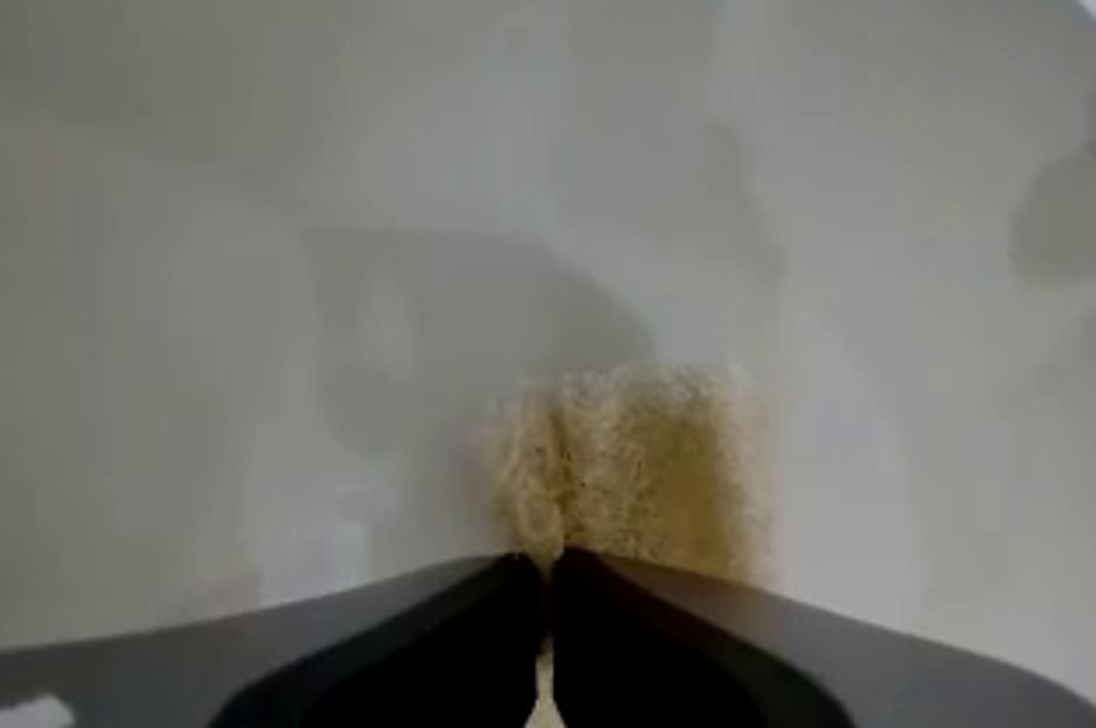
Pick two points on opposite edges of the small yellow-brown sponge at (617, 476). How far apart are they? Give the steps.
Real size ~ 5.3 cm
Opposite edges: (491, 476), (758, 476)
Size in the image = 758 - 491 = 267 px
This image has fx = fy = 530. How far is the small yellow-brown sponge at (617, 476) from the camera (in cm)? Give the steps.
Depth = focal length * real size / size in the image = 530 * 5.3 / 267 = 10.5 cm
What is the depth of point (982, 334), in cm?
10.2
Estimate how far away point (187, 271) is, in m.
0.097
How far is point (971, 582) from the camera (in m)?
0.109
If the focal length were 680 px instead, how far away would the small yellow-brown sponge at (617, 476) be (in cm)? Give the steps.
Depth = focal length * real size / size in the image = 680 * 5.3 / 267 = 13.5 cm
